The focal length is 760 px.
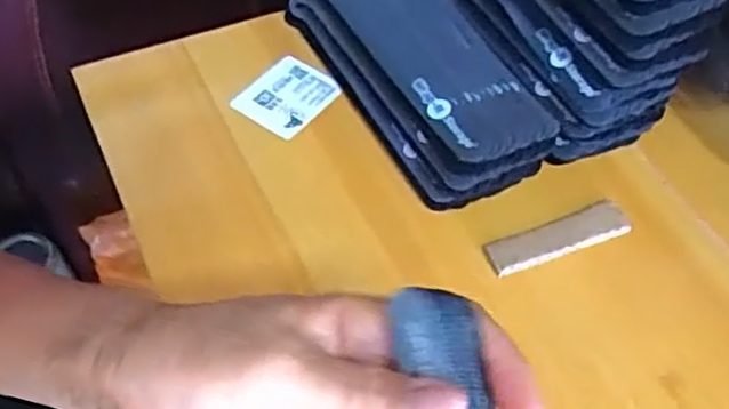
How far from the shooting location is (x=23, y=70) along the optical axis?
0.607 metres

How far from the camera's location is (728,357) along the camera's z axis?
1.297ft

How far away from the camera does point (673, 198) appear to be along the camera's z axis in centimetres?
46.0

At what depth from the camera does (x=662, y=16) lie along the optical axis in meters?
0.390

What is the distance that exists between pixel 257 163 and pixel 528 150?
0.158 metres

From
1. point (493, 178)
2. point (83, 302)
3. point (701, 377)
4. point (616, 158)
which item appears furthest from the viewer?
point (616, 158)

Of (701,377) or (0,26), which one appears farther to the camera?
(0,26)

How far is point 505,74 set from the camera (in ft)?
1.471

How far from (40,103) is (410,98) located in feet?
1.146

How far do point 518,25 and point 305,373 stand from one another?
0.312m

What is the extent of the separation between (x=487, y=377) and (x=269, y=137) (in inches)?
11.16

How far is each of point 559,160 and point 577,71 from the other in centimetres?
5.7

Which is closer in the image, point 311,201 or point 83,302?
point 83,302

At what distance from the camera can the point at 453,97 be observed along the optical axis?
426 mm

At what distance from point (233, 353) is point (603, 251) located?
10.17 inches

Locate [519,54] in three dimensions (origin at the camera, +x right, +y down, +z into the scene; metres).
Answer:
(0.097, -0.094, 0.477)

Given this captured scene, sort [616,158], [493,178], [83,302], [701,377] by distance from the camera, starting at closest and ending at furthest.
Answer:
1. [83,302]
2. [701,377]
3. [493,178]
4. [616,158]

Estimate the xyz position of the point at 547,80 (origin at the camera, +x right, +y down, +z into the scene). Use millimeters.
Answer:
(110, -75, 459)

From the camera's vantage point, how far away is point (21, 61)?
1.972 ft

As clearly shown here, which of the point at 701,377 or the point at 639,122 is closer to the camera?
the point at 701,377

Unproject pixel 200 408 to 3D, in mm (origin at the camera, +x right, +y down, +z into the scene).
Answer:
(-51, 63, 237)

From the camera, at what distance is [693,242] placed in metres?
0.441

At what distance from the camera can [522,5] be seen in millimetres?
464
